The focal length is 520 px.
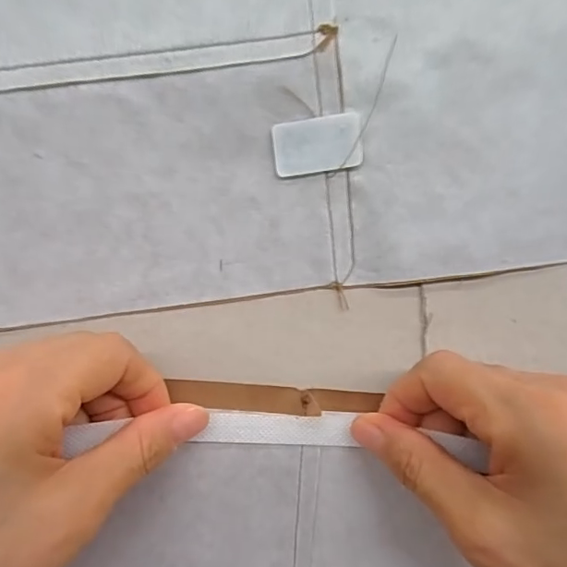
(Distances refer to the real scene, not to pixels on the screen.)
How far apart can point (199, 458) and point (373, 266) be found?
106mm

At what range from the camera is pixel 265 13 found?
20.9 cm

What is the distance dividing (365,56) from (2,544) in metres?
0.20

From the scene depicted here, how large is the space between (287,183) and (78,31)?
91 millimetres

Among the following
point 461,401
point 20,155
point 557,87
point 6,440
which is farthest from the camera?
point 557,87

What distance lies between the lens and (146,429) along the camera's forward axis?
0.18m

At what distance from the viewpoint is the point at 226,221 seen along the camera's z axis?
21.2 centimetres

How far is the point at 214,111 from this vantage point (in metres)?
0.21

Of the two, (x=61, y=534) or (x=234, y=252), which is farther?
(x=234, y=252)

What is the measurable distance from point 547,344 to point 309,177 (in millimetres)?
123

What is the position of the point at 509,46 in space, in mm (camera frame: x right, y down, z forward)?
(83, -85, 215)

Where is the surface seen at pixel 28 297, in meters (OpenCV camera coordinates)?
(-0.099, 0.007, 0.201)

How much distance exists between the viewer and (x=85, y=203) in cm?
20.4

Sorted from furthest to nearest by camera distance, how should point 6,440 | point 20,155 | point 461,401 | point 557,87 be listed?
point 557,87
point 20,155
point 461,401
point 6,440

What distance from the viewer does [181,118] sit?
208 millimetres

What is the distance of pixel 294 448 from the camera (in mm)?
210

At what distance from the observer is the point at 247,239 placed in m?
0.21

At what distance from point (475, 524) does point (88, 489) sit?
0.12m

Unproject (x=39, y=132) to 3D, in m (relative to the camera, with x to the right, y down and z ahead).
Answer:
(-0.090, -0.053, 0.201)

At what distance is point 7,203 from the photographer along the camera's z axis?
20.0 cm

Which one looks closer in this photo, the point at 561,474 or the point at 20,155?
the point at 561,474

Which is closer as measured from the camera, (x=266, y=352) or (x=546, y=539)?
(x=546, y=539)

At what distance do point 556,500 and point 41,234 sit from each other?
19.8 centimetres
